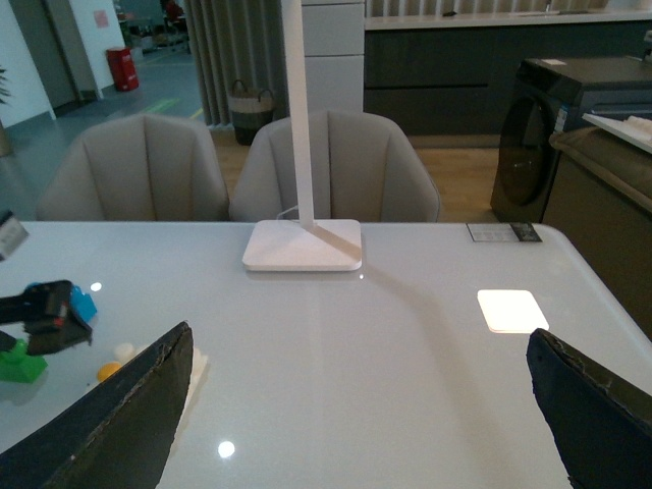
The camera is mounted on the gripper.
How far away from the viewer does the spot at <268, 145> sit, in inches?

I'd say 40.2 inches.

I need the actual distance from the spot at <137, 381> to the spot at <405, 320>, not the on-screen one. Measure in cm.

Roughly 58.5 centimeters in a straight line.

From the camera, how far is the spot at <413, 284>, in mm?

About 709 millimeters from the camera.

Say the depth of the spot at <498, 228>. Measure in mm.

Looks like 862 millimeters.

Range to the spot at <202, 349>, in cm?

Roughly 58.1 centimeters from the viewpoint.

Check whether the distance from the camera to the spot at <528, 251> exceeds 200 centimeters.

nope

